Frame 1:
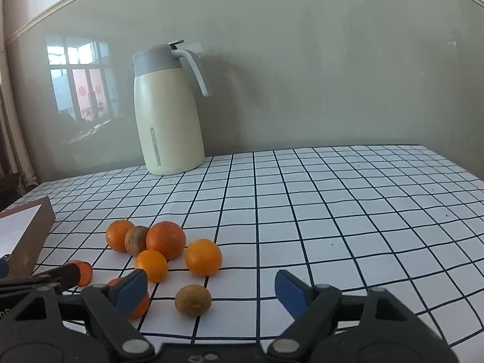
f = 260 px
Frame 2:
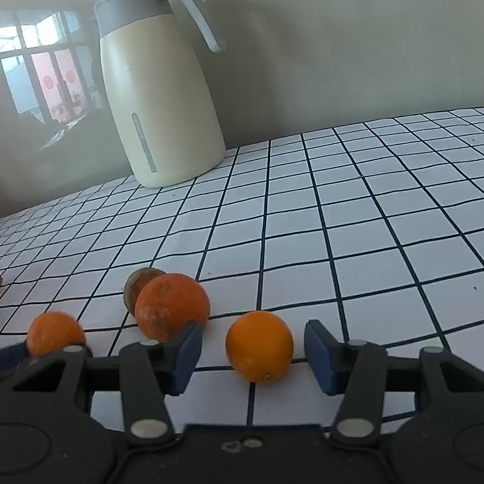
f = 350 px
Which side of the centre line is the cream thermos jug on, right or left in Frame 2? left
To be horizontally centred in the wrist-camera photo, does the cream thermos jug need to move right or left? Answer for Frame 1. right
